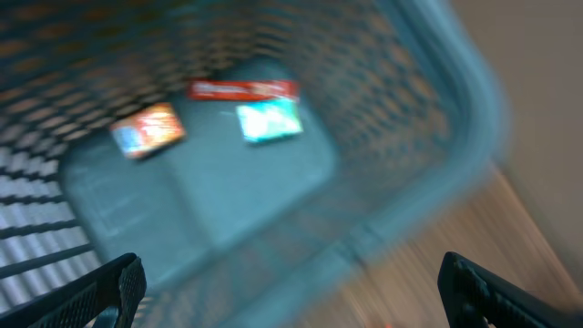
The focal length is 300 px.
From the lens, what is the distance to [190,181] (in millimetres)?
418

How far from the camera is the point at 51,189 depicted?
0.36 m

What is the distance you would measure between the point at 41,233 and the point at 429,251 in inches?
21.14

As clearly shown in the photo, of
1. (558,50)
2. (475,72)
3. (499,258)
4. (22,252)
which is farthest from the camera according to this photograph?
(499,258)

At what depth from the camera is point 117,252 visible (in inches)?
15.20

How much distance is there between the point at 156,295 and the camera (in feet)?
1.25

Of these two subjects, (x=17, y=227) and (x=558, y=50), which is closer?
(x=17, y=227)

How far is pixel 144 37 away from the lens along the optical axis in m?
0.30

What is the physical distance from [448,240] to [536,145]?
21.4cm

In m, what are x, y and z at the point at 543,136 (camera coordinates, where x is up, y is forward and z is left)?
(0.046, 0.467, -0.402)

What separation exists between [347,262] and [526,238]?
531 mm

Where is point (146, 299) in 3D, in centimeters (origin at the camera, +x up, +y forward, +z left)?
(-17.3, 37.7, 18.7)

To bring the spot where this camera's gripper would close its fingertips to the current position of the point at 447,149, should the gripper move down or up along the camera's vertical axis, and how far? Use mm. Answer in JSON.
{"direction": "up", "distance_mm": 46}

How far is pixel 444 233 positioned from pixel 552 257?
0.22 metres

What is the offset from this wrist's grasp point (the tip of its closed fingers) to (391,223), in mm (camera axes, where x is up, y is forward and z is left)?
(-5, 101, -67)

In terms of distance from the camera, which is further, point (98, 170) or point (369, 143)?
point (98, 170)

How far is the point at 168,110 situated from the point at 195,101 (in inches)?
1.83

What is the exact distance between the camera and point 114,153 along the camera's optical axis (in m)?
0.41

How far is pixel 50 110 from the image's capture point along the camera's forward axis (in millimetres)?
316

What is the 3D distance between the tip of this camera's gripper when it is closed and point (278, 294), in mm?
94

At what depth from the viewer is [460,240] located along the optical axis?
512 mm

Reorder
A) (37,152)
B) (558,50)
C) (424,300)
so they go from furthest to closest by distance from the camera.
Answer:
(424,300) > (558,50) > (37,152)

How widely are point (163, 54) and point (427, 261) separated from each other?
0.50 m

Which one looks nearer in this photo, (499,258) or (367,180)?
(367,180)

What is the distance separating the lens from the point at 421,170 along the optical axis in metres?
0.25

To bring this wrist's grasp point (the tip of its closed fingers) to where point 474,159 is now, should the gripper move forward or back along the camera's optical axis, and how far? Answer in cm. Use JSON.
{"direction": "forward", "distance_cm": 12.1}

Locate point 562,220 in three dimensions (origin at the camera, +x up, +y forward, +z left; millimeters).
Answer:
(-97, 513, -474)
